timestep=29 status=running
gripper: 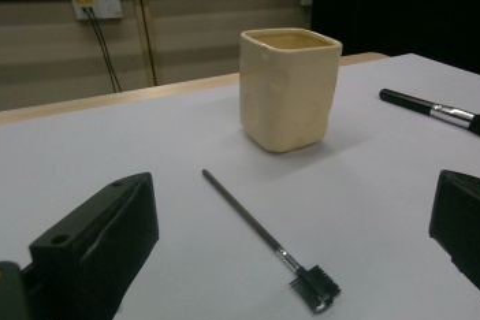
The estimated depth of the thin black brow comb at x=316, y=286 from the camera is 189 mm.
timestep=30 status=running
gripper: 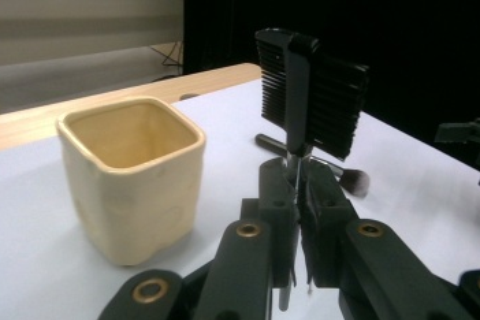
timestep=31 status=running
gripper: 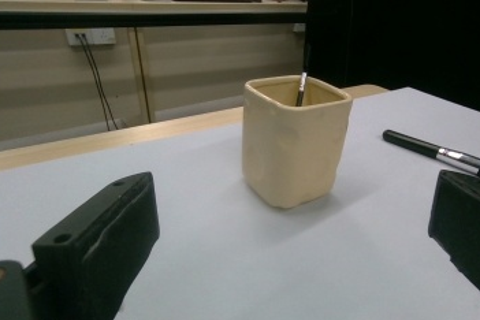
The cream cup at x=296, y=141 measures 96 mm across.
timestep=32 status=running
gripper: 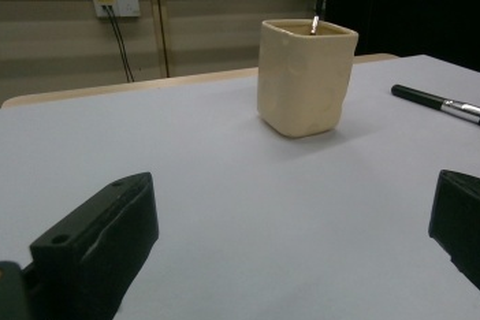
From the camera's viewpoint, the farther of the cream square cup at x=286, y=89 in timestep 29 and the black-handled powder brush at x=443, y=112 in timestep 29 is the black-handled powder brush.
